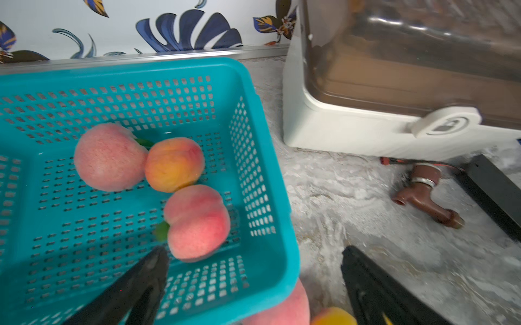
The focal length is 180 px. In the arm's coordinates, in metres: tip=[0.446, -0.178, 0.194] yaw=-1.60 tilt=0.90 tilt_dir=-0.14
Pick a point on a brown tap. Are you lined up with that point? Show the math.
Brown tap: at (415, 194)
Going straight down, the gripper lands at: (239, 247)
Error right in the picture ~ 0.283 m
Error up in the picture ~ 0.071 m
Picture right, in the arm's axes = (cos(yaw), sin(yaw)) = (cos(-1.60), sin(-1.60)) = (-0.029, -1.000)
Picture up, in the arm's axes = (-sin(yaw), cos(yaw)) = (1.000, -0.029)
Move = error right * picture right + error up * picture up = 0.283 * (-0.029, -1.000) + 0.071 * (1.000, -0.029) = (0.063, -0.285) m
New position = tip + move = (0.446, -0.178) + (0.063, -0.285) = (0.509, -0.463) m
Distance to move = sqrt(0.063**2 + (-0.285)**2) = 0.292 m
Lined up (within 0.02 m)? 0.292 >= 0.02, so no
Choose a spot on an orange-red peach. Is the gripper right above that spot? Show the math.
Orange-red peach: at (109, 155)
Going straight down, the gripper lands at: (239, 247)
Error right in the picture ~ -0.154 m
Error up in the picture ~ 0.091 m
Picture right, in the arm's axes = (cos(yaw), sin(yaw)) = (cos(-1.60), sin(-1.60)) = (-0.029, -1.000)
Picture up, in the arm's axes = (-sin(yaw), cos(yaw)) = (1.000, -0.029)
Move = error right * picture right + error up * picture up = -0.154 * (-0.029, -1.000) + 0.091 * (1.000, -0.029) = (0.095, 0.151) m
New position = tip + move = (0.446, -0.178) + (0.095, 0.151) = (0.541, -0.027) m
Distance to move = sqrt(0.095**2 + 0.151**2) = 0.178 m
Lined up (within 0.02 m)? 0.178 >= 0.02, so no
